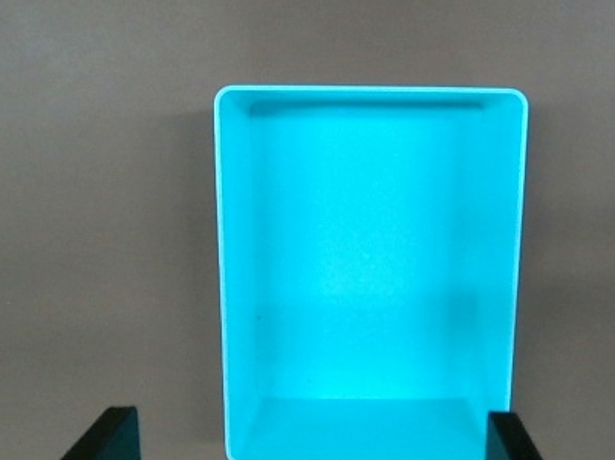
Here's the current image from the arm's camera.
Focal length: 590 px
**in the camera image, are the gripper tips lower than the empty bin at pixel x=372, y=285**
yes

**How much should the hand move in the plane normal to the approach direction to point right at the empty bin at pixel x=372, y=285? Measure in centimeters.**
right: 2.9 centimeters, then down: 6.0 centimeters

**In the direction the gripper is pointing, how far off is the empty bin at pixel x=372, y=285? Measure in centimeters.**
40.0 centimeters

